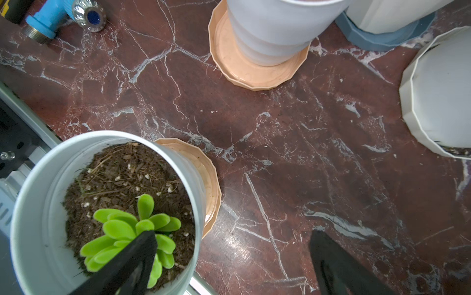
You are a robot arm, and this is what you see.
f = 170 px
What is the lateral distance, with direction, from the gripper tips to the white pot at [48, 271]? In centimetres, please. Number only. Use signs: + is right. -13.6
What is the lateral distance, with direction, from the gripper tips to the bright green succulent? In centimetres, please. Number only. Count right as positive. -7.6
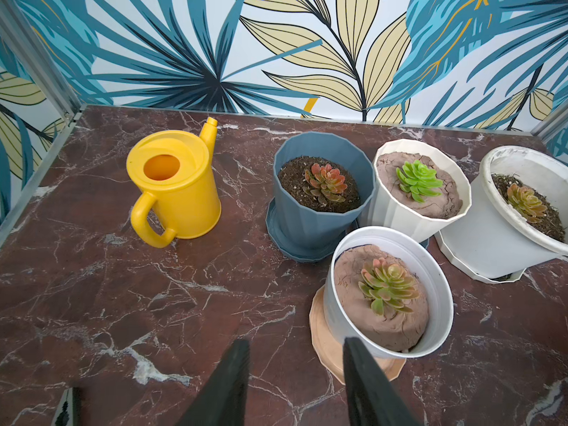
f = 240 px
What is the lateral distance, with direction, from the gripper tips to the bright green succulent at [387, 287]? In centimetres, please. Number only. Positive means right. 9.7
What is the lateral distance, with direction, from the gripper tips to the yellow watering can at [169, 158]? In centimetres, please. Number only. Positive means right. -16.1
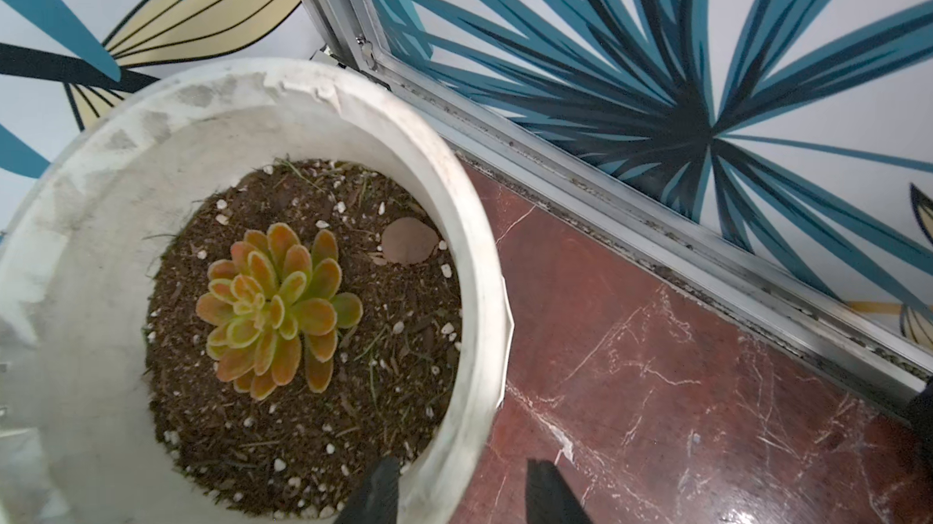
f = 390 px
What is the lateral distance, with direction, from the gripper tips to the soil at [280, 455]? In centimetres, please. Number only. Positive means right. -7.1
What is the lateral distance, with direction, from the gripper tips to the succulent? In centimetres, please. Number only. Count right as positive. -6.8
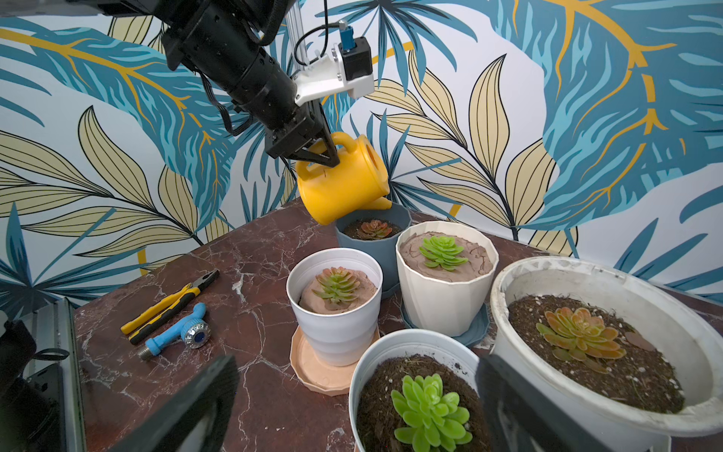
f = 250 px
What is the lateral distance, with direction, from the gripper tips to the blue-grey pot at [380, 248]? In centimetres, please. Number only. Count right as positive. 3.6
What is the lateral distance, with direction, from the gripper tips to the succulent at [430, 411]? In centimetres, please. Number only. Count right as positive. 6.0
